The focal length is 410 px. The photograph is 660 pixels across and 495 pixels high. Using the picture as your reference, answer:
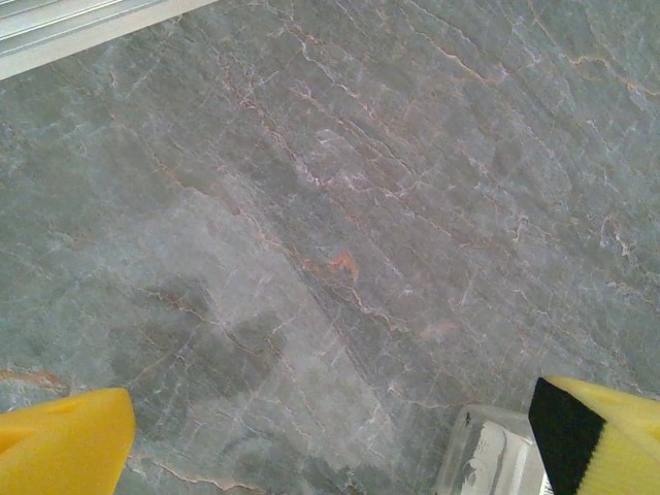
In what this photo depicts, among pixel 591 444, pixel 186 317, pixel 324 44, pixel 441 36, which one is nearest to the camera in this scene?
pixel 591 444

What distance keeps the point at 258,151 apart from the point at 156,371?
0.131m

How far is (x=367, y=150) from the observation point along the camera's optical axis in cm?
25.9

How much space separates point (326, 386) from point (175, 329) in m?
0.089

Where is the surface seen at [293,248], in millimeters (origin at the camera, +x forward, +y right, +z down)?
(235, -18, 0)

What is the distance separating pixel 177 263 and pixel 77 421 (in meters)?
0.142

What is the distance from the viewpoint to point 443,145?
0.279 m

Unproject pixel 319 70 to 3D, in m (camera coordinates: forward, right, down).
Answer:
(0.253, -0.004, -0.112)

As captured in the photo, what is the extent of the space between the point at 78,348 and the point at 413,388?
0.186 metres

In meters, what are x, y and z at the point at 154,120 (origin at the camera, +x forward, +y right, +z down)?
(0.217, -0.092, -0.069)

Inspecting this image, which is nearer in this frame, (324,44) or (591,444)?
(591,444)

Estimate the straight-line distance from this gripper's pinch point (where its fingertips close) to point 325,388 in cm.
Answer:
14.6

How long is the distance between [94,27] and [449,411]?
30.4cm

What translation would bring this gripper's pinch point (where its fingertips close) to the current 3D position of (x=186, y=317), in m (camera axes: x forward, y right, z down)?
(0.118, -0.074, 0.001)

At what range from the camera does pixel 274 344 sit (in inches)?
8.87

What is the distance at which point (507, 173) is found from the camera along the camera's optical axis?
0.968 feet

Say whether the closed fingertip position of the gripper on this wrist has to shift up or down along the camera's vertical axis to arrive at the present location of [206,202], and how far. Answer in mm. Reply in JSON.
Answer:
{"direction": "up", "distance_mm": 60}

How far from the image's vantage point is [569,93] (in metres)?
0.326

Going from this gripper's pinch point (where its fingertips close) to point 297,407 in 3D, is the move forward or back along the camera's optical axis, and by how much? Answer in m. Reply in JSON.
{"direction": "forward", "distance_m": 0.132}

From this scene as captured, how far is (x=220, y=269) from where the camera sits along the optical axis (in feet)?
0.722

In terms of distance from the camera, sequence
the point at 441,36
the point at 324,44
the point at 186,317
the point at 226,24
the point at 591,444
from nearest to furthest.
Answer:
the point at 591,444 → the point at 186,317 → the point at 226,24 → the point at 324,44 → the point at 441,36

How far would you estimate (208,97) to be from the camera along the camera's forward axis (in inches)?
8.99

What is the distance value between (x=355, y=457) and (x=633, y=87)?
38.6 centimetres

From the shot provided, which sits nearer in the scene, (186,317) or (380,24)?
(186,317)

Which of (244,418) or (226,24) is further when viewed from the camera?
(226,24)

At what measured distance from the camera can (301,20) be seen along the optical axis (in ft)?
0.831

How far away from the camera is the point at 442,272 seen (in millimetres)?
267
